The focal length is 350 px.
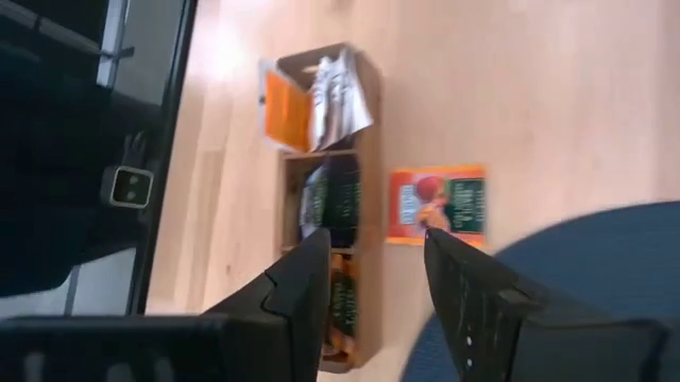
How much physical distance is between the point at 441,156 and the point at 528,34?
116mm

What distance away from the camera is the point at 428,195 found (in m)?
0.283

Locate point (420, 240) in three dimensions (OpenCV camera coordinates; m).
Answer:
(0.069, 0.041, 0.282)

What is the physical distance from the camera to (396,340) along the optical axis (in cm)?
27.9

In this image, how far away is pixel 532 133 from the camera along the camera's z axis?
25.9 centimetres

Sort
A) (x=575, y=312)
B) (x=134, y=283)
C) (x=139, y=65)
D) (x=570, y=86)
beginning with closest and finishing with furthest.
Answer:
(x=575, y=312) < (x=570, y=86) < (x=134, y=283) < (x=139, y=65)

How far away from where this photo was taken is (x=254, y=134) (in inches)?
14.86

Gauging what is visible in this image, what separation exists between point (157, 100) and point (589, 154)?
1.569 feet

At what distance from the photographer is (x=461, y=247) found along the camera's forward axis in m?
0.087

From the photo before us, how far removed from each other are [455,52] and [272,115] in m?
0.165

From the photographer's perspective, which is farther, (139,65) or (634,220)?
(139,65)

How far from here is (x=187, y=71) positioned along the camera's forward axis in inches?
17.43

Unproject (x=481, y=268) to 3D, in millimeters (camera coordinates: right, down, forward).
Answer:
(32, 17, 75)

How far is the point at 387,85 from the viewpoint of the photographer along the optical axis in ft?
1.040

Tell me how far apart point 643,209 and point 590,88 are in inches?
3.59

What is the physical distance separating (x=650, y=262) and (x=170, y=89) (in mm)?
512

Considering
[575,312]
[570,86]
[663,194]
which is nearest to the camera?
[575,312]

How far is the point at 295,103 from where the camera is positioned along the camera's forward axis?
0.982 feet

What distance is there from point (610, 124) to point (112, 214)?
500 mm

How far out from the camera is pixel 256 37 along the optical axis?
398 mm

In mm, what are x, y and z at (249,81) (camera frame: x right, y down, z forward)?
(-100, -125, 393)

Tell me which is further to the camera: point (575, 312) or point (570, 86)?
point (570, 86)

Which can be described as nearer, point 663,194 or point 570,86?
point 663,194
